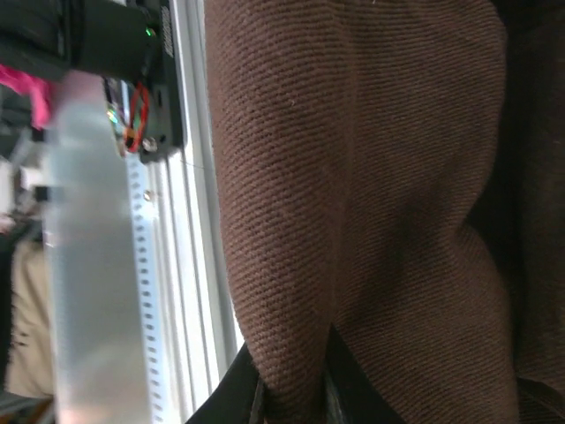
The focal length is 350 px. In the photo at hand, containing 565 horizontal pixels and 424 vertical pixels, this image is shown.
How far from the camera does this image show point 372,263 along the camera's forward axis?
0.102 m

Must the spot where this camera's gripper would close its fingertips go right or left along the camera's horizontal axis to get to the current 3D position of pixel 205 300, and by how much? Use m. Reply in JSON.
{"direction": "left", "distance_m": 0.066}

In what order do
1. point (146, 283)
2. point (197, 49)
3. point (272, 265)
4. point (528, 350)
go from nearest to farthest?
1. point (272, 265)
2. point (528, 350)
3. point (197, 49)
4. point (146, 283)

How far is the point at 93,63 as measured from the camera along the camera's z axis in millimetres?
276

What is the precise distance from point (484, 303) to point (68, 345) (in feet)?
2.181

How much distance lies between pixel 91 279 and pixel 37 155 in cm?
40.4

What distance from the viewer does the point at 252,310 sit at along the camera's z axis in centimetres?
6.8

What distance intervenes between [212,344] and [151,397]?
0.140 m

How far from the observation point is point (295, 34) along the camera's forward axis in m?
0.064

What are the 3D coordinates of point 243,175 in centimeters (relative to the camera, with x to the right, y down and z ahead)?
(-0.8, -0.7, 6.8)

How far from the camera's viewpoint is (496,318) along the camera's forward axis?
105 millimetres

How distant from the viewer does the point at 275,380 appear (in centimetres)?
6.7

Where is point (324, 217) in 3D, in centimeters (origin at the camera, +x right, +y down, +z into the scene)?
(0.8, 0.1, 7.0)

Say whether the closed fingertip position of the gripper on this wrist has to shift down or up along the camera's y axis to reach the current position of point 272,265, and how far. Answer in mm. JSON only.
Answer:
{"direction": "up", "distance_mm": 25}

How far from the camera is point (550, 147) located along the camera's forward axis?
0.116 meters

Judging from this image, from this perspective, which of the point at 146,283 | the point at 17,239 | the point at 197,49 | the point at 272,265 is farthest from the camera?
the point at 17,239

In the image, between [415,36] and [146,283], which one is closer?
[415,36]

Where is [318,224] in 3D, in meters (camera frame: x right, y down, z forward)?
(0.006, 0.002, 0.069)

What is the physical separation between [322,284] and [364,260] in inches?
1.35

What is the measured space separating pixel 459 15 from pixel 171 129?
24.4 centimetres

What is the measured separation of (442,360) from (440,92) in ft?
0.252

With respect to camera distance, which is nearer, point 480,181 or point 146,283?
point 480,181

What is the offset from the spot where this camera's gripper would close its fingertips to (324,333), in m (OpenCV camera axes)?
(0.006, -0.010, -0.024)

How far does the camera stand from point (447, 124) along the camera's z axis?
0.101 m

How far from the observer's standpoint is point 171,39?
29.9cm

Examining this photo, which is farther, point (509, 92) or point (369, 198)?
point (509, 92)

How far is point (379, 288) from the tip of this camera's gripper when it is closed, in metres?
0.029
